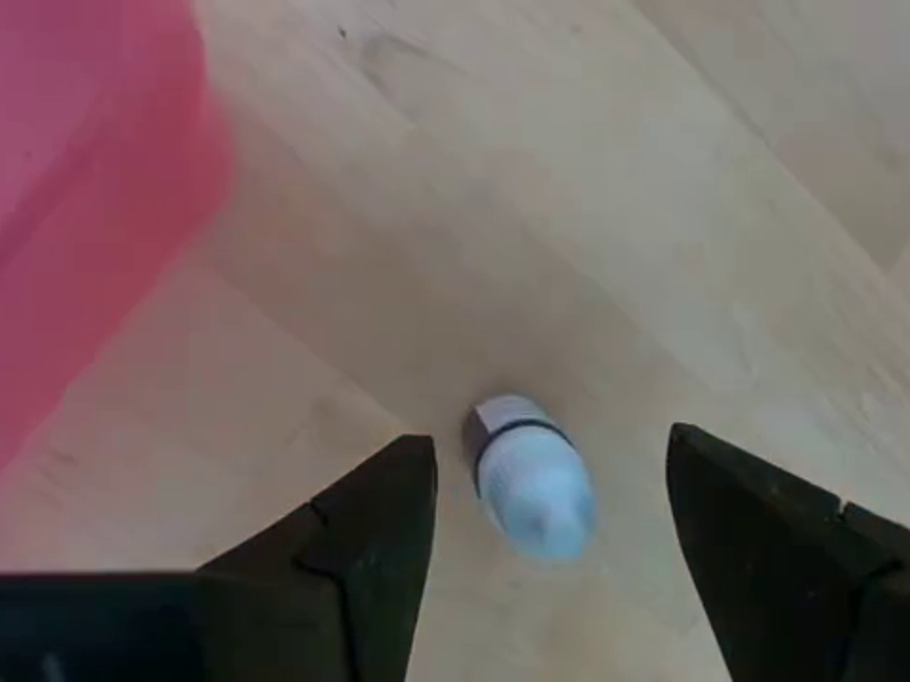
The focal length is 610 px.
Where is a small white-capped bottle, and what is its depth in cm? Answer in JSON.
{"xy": [529, 480], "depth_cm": 10.7}
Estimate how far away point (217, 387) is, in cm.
11.8
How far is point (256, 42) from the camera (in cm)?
11.2
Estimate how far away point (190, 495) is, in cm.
12.0
